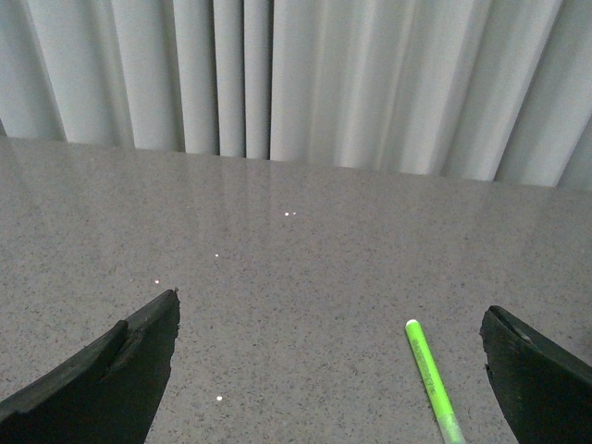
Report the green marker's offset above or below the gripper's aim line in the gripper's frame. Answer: Down: 8.1 inches
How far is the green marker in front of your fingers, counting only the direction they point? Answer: About 5.2 inches
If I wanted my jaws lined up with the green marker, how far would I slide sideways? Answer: Right: 4.3 inches
